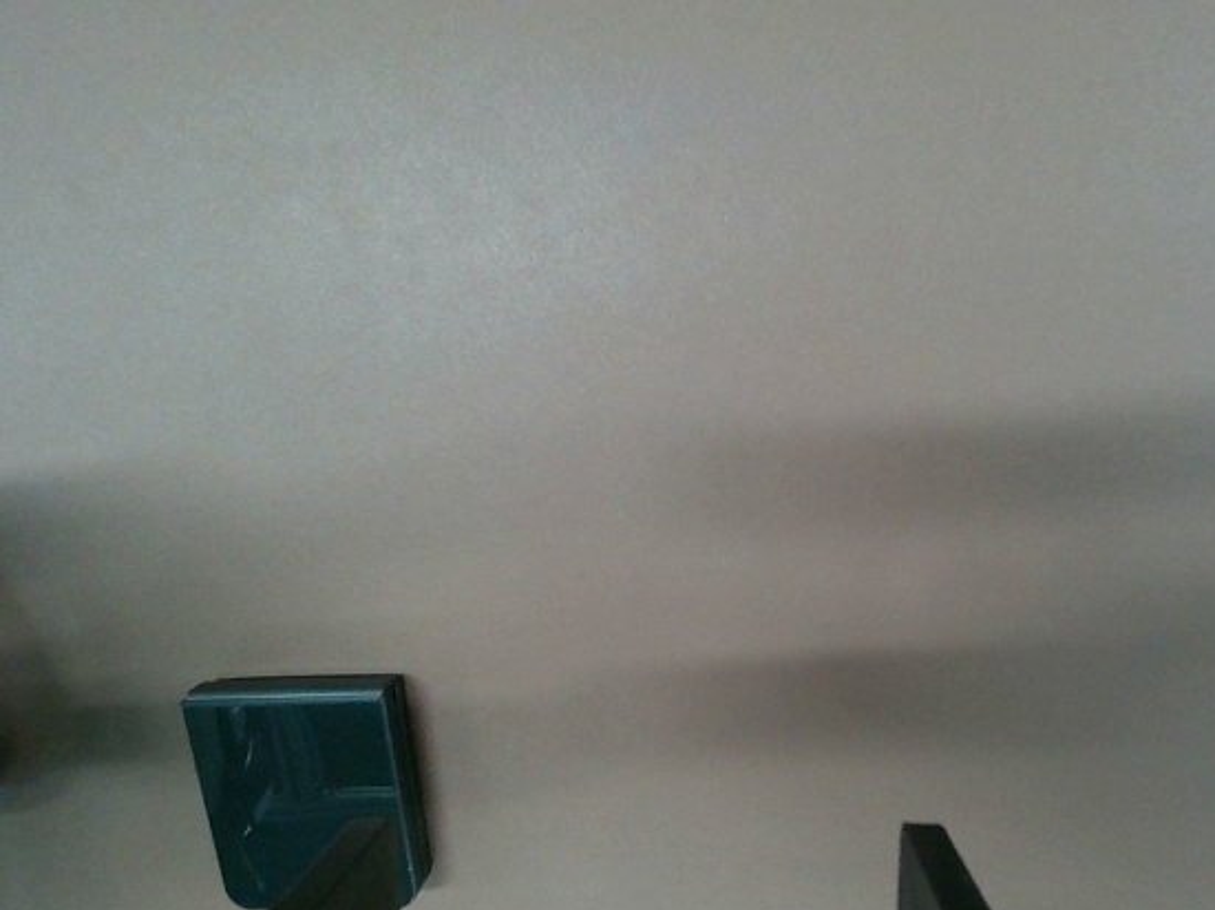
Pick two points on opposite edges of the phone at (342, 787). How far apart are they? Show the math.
Physical span ≈ 7.4 cm
Edge pixels: (207, 809), (418, 776)
Span in the image = √((418 - 207)² + (809 - 776)²) = 214 px
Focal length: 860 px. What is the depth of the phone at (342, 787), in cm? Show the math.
Depth = focal length × physical span / span in the image = 860 × 7.4 / 214 = 29.7 cm
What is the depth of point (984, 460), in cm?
26.4
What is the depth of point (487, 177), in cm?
25.3
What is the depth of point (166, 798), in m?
0.312
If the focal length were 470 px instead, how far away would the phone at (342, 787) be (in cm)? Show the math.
Depth = focal length × physical span / span in the image = 470 × 7.4 / 214 = 16.3 cm
